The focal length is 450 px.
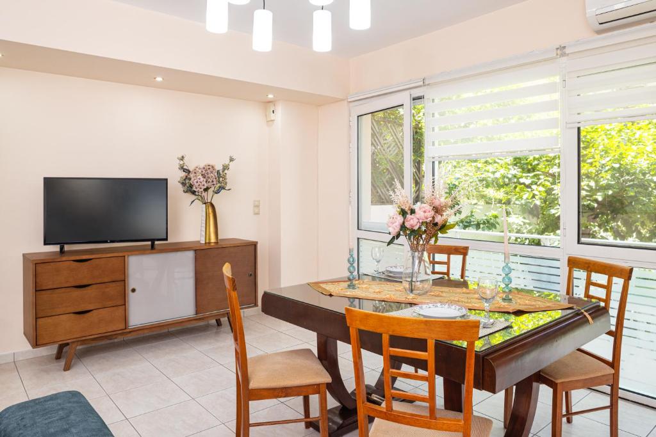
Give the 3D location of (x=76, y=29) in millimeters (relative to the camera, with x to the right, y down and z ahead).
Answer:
(-1732, -1302, 3096)

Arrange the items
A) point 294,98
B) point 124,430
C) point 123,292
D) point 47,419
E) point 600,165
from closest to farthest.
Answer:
point 47,419, point 124,430, point 600,165, point 123,292, point 294,98

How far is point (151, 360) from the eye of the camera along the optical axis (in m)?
3.53

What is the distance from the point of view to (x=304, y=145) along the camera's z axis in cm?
490

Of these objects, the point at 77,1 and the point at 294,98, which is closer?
the point at 77,1

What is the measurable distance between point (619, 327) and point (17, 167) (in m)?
4.16

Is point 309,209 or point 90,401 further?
point 309,209

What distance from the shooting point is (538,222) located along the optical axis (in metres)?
3.42

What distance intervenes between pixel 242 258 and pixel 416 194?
1726 millimetres

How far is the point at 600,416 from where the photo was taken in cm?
263

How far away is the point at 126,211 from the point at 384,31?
2664 mm

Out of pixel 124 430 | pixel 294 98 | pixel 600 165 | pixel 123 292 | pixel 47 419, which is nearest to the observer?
pixel 47 419

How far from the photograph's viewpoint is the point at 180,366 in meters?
3.39

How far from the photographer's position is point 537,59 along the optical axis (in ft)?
10.4

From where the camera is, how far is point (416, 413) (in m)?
1.58

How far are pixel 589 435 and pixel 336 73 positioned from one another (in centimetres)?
367

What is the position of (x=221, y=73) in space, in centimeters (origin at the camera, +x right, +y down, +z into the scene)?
(-89, -121, 376)

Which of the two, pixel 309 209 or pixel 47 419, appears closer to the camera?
pixel 47 419

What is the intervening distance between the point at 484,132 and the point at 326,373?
233cm

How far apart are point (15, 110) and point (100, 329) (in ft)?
5.97

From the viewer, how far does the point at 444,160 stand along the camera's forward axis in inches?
152

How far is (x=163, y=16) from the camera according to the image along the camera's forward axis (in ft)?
11.3

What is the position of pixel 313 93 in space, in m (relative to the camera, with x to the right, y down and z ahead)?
(-0.14, -1.23, 4.42)
